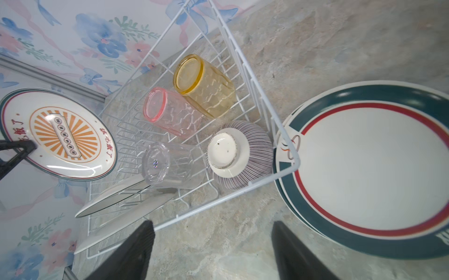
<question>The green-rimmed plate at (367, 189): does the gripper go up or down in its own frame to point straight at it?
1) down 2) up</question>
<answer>1</answer>
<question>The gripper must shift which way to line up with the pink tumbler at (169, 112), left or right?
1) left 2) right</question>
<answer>1</answer>
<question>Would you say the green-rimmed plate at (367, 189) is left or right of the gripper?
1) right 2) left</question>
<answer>1</answer>
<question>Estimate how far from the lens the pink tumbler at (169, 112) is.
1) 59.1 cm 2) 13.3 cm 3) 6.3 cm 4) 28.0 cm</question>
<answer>4</answer>
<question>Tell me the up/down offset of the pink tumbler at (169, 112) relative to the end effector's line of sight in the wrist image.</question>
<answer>0.3 cm up</answer>
